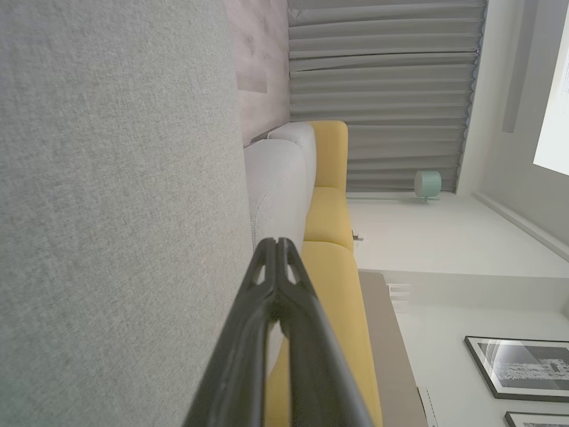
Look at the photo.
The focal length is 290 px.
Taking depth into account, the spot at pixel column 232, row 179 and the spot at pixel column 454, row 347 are one hundred ninety-three centimetres apart.
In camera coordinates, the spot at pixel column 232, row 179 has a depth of thirty-four centimetres.
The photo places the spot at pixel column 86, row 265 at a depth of thirteen centimetres.
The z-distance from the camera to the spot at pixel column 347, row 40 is three hundred twenty-two centimetres.
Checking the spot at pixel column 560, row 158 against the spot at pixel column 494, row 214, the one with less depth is the spot at pixel column 560, row 158.
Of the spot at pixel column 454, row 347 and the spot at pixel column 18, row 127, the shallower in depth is the spot at pixel column 18, row 127.
